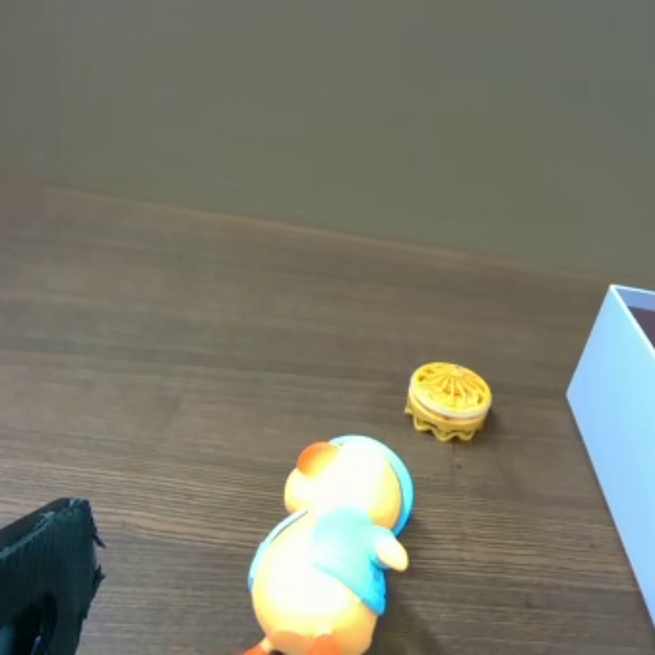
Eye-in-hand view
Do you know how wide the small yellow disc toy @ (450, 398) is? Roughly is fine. about 5 cm
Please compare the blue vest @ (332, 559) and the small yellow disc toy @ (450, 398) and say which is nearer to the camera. the blue vest
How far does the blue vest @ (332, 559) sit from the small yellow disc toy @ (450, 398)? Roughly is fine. about 16 cm
